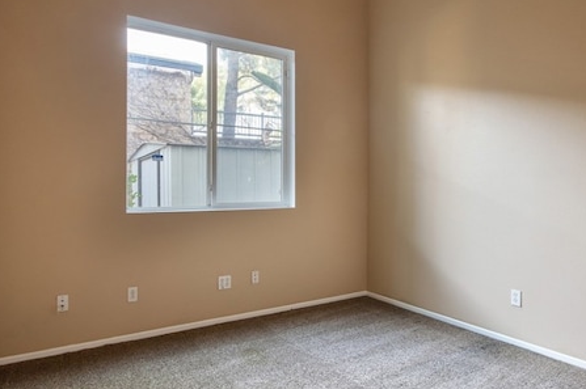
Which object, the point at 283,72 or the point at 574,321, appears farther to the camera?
the point at 283,72

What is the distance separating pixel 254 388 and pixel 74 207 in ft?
5.44

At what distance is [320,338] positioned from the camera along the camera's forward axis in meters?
3.15

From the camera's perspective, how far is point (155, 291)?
10.5 ft

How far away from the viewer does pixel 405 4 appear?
12.4 ft

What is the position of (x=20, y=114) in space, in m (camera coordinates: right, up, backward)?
(-1.70, 0.50, -2.73)

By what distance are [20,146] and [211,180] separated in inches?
51.9

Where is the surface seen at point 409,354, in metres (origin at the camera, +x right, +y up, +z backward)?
(0.77, -1.05, -2.87)

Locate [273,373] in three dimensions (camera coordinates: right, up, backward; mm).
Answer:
(-116, -1058, -2586)

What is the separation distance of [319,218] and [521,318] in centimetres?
178

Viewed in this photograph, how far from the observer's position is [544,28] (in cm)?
278

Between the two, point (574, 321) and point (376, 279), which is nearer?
point (574, 321)

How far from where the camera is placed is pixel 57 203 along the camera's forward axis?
2.86 meters

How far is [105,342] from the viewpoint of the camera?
9.91 feet

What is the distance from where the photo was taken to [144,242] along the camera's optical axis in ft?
10.4

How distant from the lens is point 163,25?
323cm

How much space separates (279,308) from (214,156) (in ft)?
4.64

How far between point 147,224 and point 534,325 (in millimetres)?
2748

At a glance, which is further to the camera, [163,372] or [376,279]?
[376,279]

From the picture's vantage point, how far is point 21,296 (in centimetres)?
277

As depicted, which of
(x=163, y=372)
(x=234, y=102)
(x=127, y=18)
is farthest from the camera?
(x=234, y=102)

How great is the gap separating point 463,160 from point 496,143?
0.29m

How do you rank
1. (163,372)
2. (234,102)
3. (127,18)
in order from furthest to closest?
(234,102) → (127,18) → (163,372)
